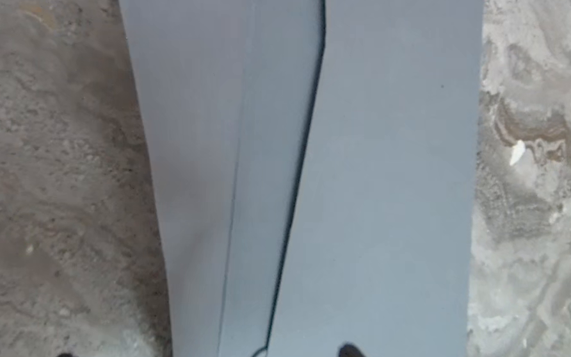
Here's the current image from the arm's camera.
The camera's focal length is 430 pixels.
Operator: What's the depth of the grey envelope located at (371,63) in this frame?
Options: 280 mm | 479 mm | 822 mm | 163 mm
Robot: 163 mm
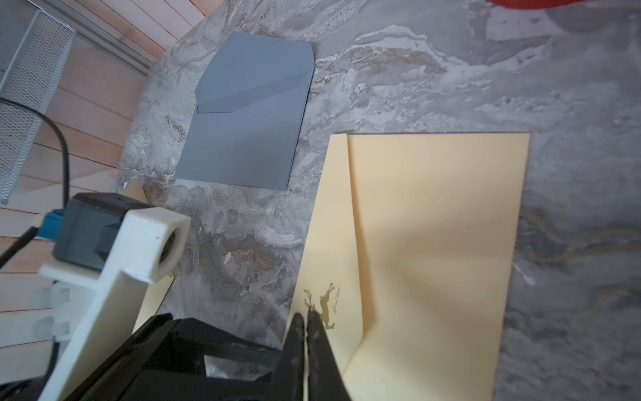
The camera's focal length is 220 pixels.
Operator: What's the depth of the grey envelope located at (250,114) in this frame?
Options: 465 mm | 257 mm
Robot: 257 mm
